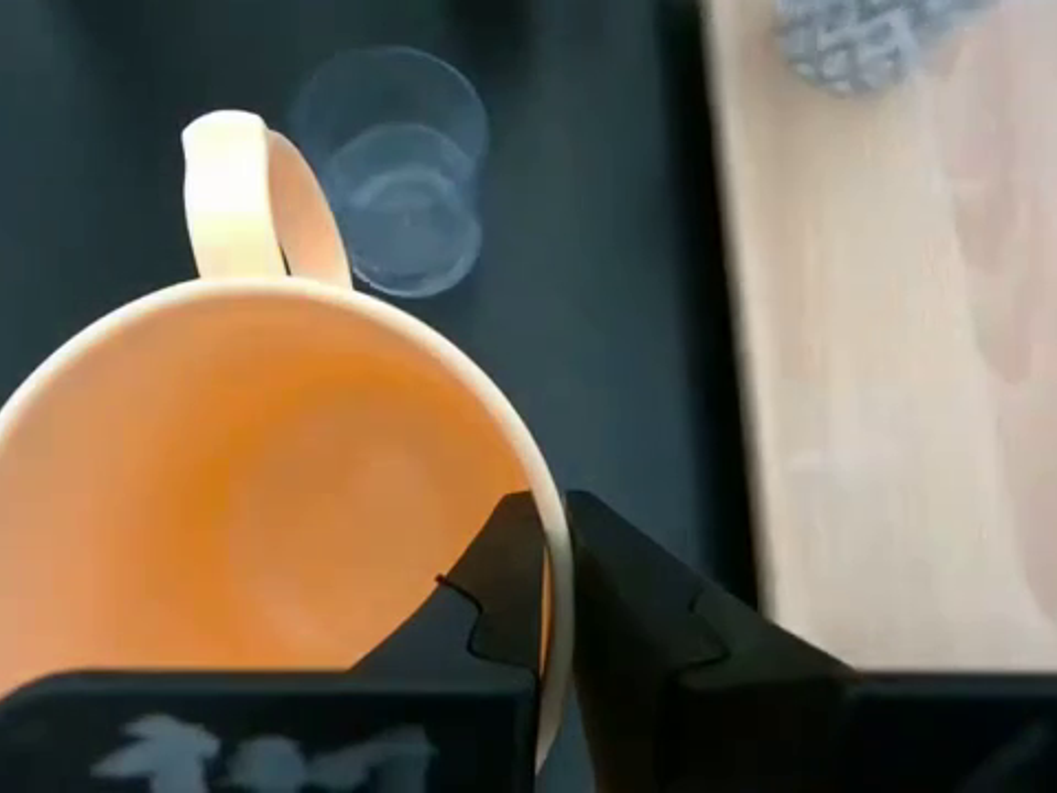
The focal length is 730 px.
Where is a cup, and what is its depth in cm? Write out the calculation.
Position in the image: (390, 128)
Edge pixels: (356, 52), (460, 278)
Span in pixels = sqrt((460 - 356)**2 + (278 - 52)**2) = 249 px
Physical span ~ 9.9 cm
Distance from the camera = focal length * physical span / span in pixels = 730 * 9.9 / 249 = 29.0 cm
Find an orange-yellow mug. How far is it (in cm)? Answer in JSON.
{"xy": [252, 459], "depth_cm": 14.8}
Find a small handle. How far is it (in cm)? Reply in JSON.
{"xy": [252, 197], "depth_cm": 11.4}
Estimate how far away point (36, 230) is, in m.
0.335
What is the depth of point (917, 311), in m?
0.277
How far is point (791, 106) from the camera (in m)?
0.298
